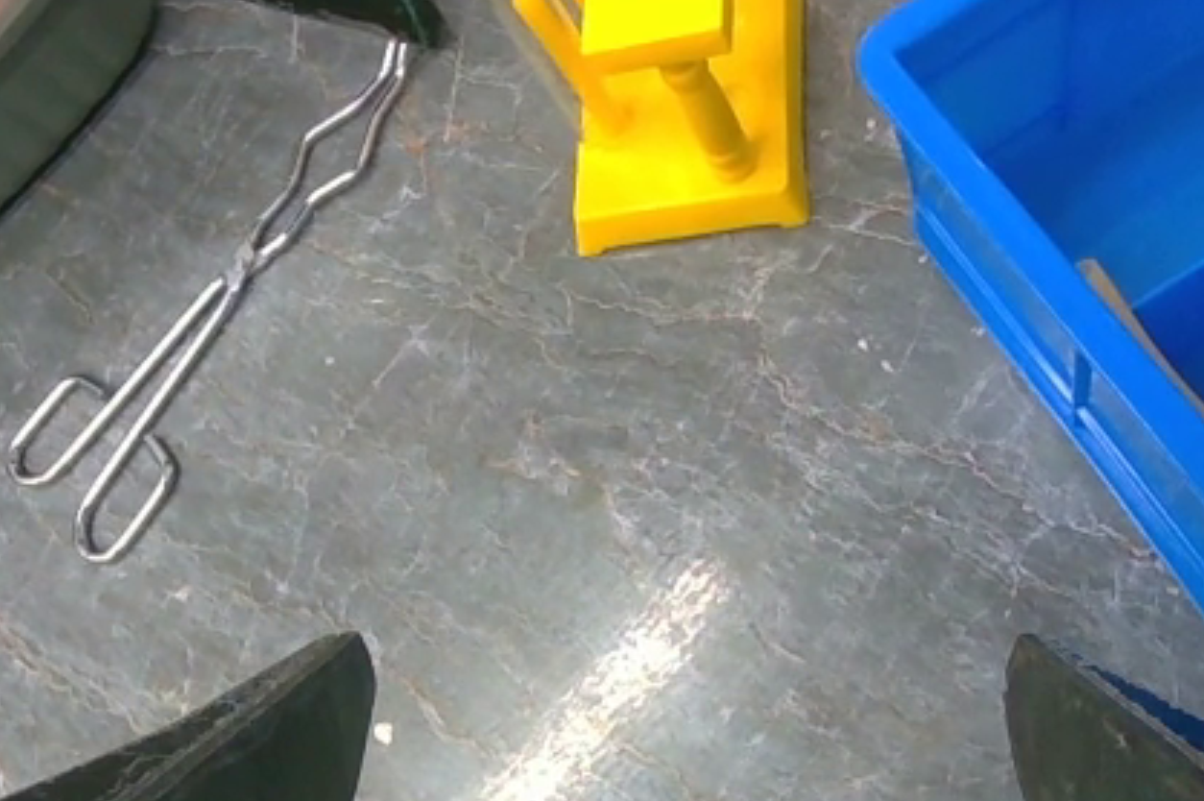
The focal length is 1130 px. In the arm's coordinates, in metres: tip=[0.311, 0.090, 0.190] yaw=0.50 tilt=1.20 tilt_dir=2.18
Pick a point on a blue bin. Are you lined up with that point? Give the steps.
Blue bin: at (1139, 50)
Spot straight below the gripper: (860, 783)
Error right in the image: about 0.095 m
Error up in the image: about 0.201 m
Image right, in the arm's axes = (cos(yaw), sin(yaw)) = (cos(0.50), sin(0.50)) = (0.878, 0.479)
Image up, in the arm's axes = (-sin(yaw), cos(yaw)) = (-0.479, 0.878)
Move = error right * image right + error up * image up = 0.095 * (0.878, 0.479) + 0.201 * (-0.479, 0.878) = (-0.013, 0.222) m
Target = tip + move = (0.311, 0.090) + (-0.013, 0.222) = (0.298, 0.312) m
Length of the move = sqrt((-0.013)^2 + 0.222^2) = 0.222 m
Lined up (within 0.02 m)? 0.222 >= 0.02, so no
